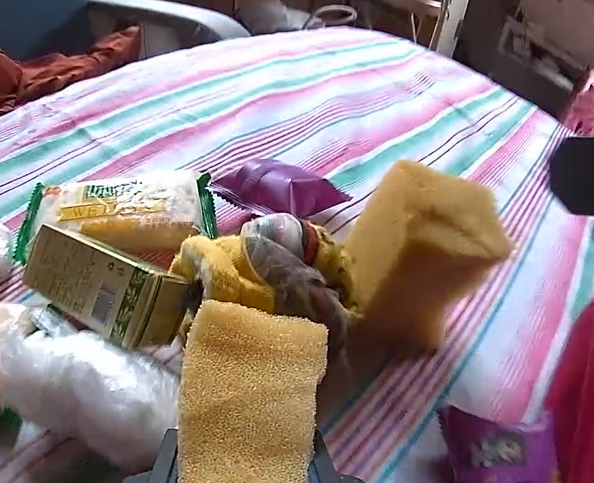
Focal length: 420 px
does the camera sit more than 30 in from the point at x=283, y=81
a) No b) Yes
a) No
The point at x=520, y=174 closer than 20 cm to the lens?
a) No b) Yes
a) No
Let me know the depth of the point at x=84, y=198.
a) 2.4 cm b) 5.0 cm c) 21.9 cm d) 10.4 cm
c) 21.9 cm
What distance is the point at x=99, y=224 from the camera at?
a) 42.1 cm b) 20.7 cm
b) 20.7 cm
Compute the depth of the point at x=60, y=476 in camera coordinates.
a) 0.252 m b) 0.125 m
b) 0.125 m
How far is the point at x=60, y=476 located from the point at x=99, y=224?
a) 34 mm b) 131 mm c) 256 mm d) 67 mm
b) 131 mm
